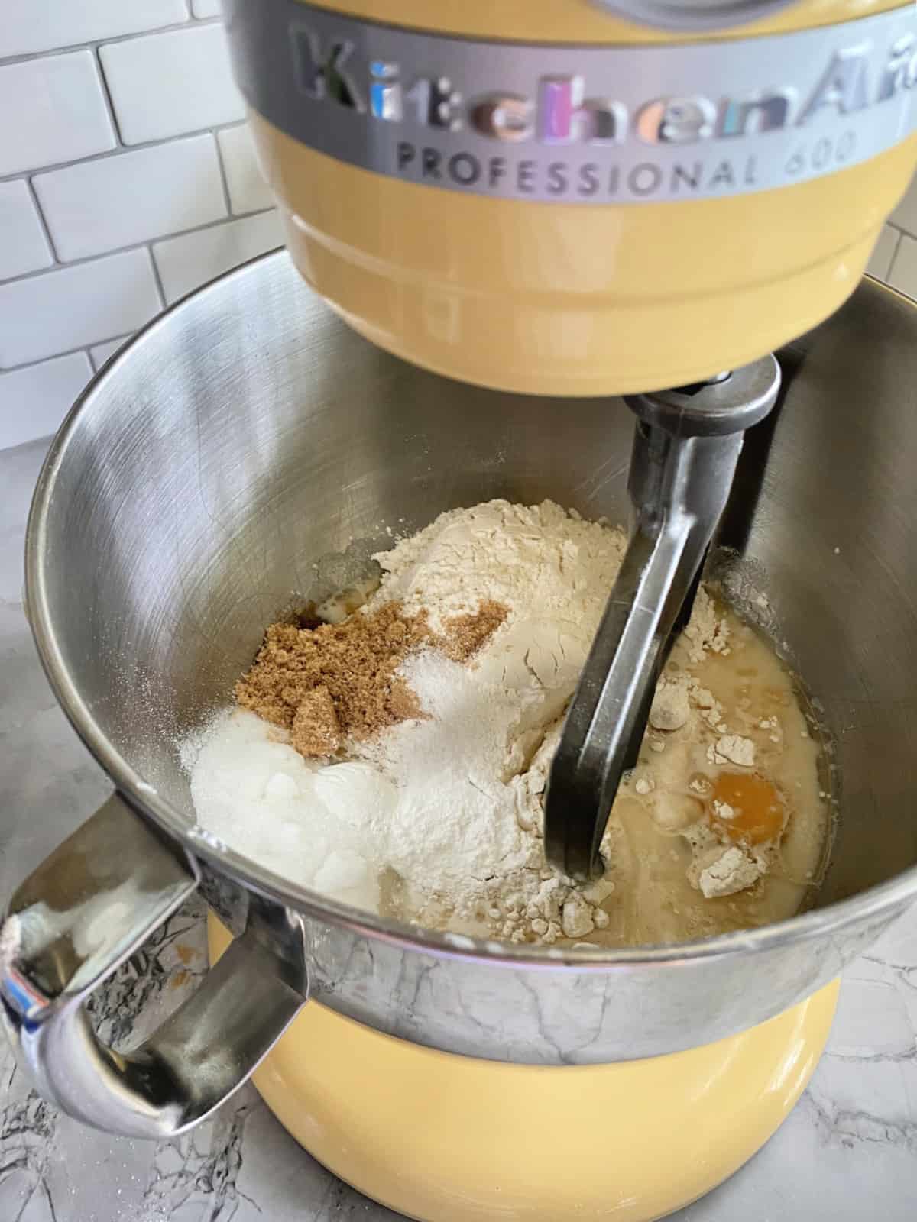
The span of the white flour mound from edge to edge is 12 centimetres.
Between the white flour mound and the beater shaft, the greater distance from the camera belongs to the white flour mound.
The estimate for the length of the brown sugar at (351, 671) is 8 centimetres.
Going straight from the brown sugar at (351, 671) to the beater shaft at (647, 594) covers 12 centimetres.
